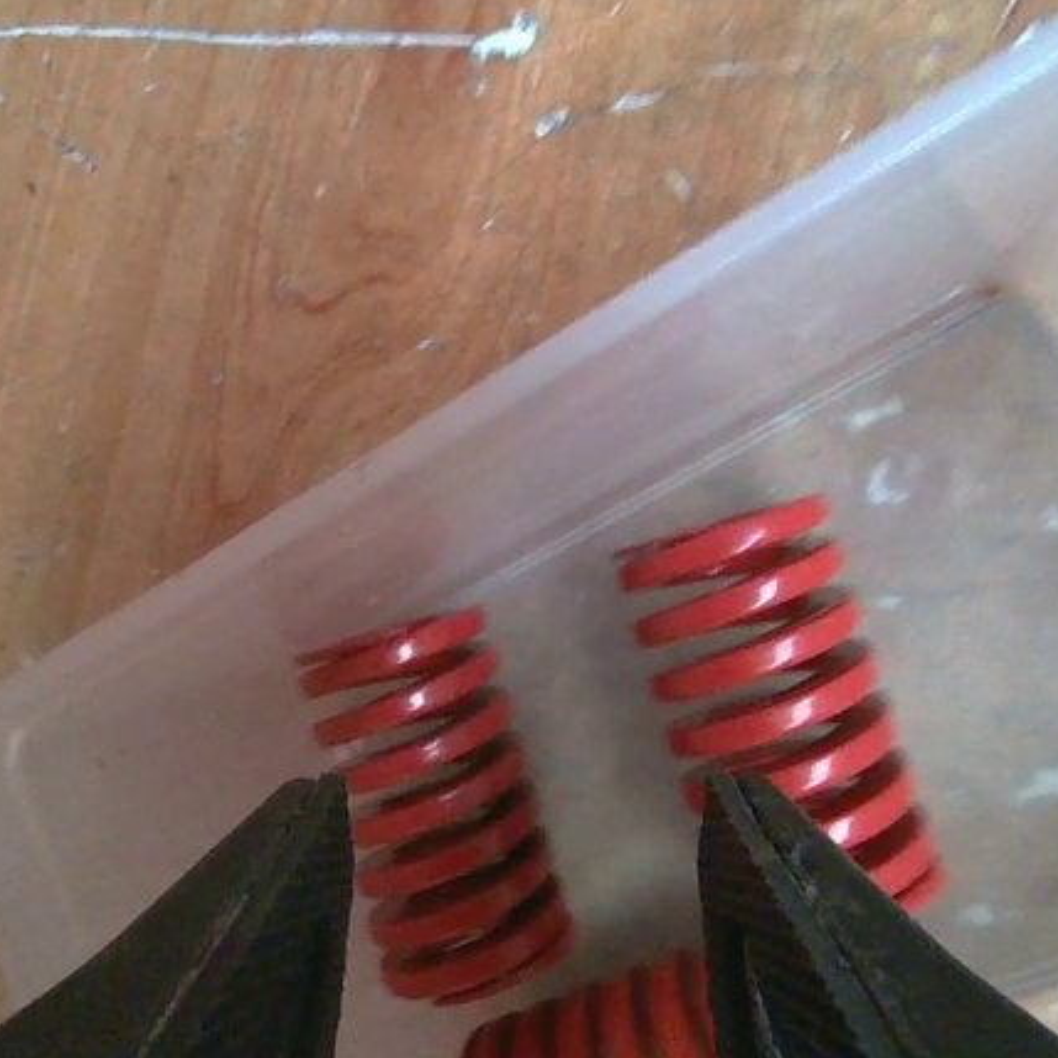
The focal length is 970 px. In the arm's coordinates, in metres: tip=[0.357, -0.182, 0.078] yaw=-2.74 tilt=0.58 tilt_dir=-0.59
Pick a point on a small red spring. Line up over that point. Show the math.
Small red spring: at (472, 918)
Spot straight below the gripper: (652, 702)
Error right in the picture ≈ -0.019 m
Error up in the picture ≈ -0.024 m
Picture right, in the arm's axes = (cos(yaw), sin(yaw)) = (cos(-2.74), sin(-2.74)) = (-0.920, -0.391)
Picture up, in the arm's axes = (-sin(yaw), cos(yaw)) = (0.391, -0.920)
Move = error right * picture right + error up * picture up = -0.019 * (-0.920, -0.391) + (-0.024) * (0.391, -0.920) = (0.008, 0.030) m
New position = tip + move = (0.357, -0.182) + (0.008, 0.030) = (0.365, -0.152) m
Length of the move = sqrt(0.008^2 + 0.030^2) = 0.031 m
Lined up before the move (within 0.02 m)? 0.031 >= 0.02, so no
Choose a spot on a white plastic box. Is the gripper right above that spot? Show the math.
White plastic box: at (997, 334)
Spot straight below the gripper: (652, 702)
Error right in the picture ≈ 0.050 m
Error up in the picture ≈ 0.055 m
Picture right, in the arm's axes = (cos(yaw), sin(yaw)) = (cos(-2.74), sin(-2.74)) = (-0.920, -0.391)
Picture up, in the arm's axes = (-sin(yaw), cos(yaw)) = (0.391, -0.920)
Move = error right * picture right + error up * picture up = 0.050 * (-0.920, -0.391) + 0.055 * (0.391, -0.920) = (-0.024, -0.070) m
New position = tip + move = (0.357, -0.182) + (-0.024, -0.070) = (0.333, -0.252) m
Length of the move = sqrt((-0.024)^2 + (-0.070)^2) = 0.074 m
Lined up (within 0.02 m)? 0.074 >= 0.02, so no
